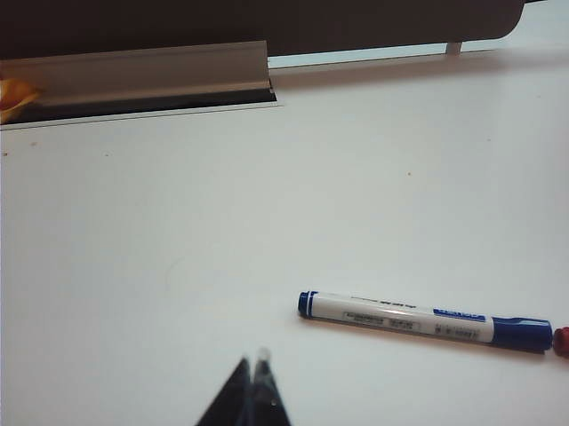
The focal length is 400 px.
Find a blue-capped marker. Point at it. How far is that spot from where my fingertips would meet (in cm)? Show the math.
Where the fingertips would meet: pixel (252, 375), depth: about 9.5 cm
Blue-capped marker: pixel (514, 333), depth: about 22.7 cm
Forward = object depth - fingertip depth = 22.7 - 9.5 = 13.2 cm
Right of the fingertips: about 13.4 cm
Down from the fingertips: about 2.9 cm
Distance = sqrt(forward^2 + right^2 + down^2) = sqrt(13.2^2 + 13.4^2 + 2.9^2) = 19.0 cm
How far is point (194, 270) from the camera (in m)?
0.293
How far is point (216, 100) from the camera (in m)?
0.559
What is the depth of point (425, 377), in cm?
22.0
